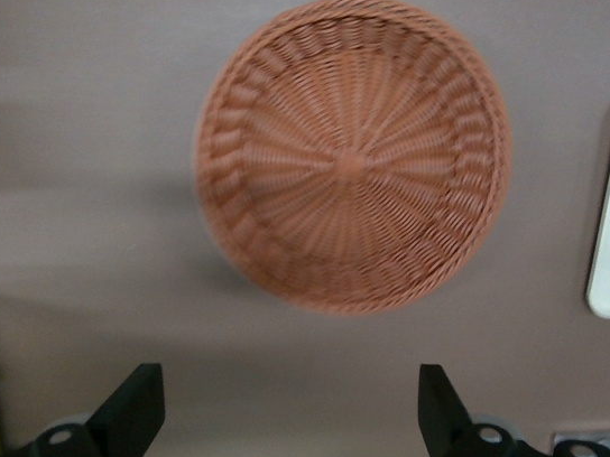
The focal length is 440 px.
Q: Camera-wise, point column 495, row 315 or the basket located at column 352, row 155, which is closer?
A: basket located at column 352, row 155
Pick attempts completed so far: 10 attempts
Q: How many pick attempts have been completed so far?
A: 10 attempts
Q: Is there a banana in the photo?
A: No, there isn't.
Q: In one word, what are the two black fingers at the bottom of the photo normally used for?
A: Gripping
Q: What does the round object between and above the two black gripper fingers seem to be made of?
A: It seems to be made of woven wicker or a similar wicker-like material.
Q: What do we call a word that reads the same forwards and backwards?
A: A word that reads the same both ways is called a palindrome.
